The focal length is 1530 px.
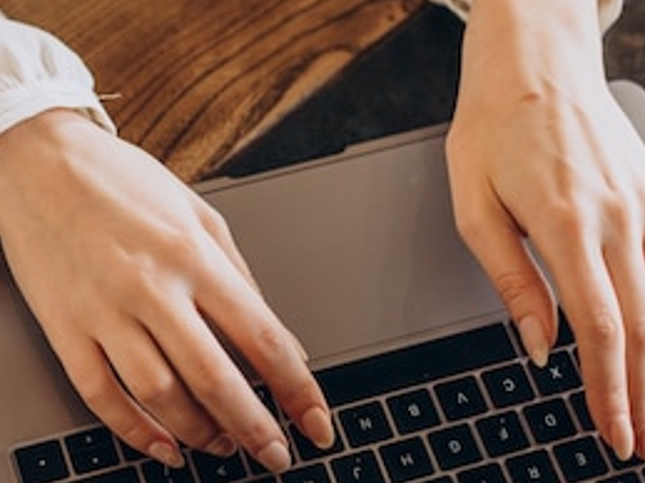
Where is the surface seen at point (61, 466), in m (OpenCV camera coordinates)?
(-0.11, 0.10, 0.65)

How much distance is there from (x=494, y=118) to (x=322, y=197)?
88 mm

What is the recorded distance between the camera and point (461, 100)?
74 centimetres

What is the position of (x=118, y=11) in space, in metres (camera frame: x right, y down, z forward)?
(-0.10, -0.12, 0.77)

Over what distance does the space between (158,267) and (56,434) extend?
85 millimetres

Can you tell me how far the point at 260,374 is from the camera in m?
0.66

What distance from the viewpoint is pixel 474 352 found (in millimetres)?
693

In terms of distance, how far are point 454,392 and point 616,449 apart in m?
0.07

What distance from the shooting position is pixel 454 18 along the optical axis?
79 cm

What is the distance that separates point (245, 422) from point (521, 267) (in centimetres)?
14

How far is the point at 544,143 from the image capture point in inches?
27.8

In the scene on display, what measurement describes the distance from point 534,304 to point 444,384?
5cm

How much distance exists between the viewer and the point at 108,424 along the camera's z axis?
65 cm

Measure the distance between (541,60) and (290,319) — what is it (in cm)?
17

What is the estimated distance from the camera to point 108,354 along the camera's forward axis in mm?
660

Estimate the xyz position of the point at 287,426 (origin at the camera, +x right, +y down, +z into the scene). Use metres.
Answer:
(-0.02, 0.08, 0.67)

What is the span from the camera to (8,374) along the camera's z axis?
671 mm

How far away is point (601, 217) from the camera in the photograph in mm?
692
